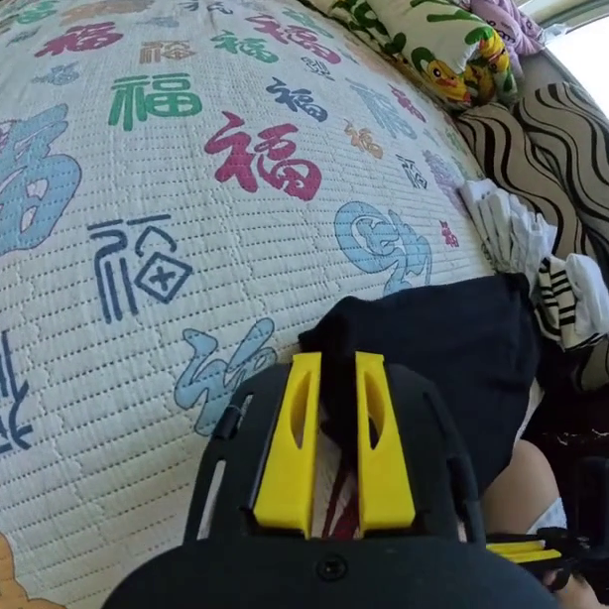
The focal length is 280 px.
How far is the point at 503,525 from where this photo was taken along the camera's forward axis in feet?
0.712

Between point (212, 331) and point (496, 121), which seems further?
point (496, 121)

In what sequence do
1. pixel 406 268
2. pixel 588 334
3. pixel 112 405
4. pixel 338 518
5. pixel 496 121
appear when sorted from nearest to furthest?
pixel 112 405, pixel 338 518, pixel 406 268, pixel 588 334, pixel 496 121

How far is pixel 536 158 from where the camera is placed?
1.939 feet

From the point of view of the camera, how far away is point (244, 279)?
0.603 feet

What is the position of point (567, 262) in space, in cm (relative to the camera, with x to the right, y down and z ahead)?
(45.0, -9.5, 34.6)

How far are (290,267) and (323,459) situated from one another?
0.448ft

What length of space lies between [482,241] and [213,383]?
0.499 meters

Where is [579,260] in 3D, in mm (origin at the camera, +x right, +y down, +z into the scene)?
(472, -102, 334)

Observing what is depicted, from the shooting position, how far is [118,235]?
0.153 meters

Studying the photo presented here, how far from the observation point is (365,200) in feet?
0.920

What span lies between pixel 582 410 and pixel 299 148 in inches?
32.72

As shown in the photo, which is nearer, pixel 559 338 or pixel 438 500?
pixel 438 500

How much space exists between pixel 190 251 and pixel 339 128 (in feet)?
0.843

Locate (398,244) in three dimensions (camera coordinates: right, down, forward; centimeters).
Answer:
(9.8, -6.6, 28.3)

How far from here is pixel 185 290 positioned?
163 mm

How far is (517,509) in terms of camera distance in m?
0.222

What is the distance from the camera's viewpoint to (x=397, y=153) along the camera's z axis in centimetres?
36.9

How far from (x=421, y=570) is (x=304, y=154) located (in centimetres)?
30.2

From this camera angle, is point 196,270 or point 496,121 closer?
point 196,270

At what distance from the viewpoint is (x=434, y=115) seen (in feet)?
2.113

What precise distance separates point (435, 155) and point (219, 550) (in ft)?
2.025

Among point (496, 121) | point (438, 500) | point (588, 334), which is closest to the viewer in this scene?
point (438, 500)
